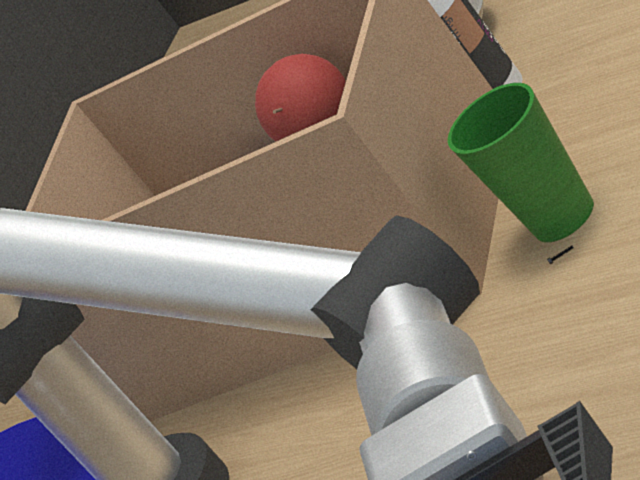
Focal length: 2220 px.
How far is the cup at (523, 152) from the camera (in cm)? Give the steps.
Real span ≈ 11.0 cm
Endpoints: (474, 101), (586, 219)
Span in the image = √((586 - 474)² + (219 - 101)²) = 163 px
Distance from the camera = focal length · real span / span in the image = 2220 · 11.0 / 163 = 149.8 cm
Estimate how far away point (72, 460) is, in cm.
165.9
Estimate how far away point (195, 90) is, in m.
1.69
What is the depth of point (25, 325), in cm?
142.2
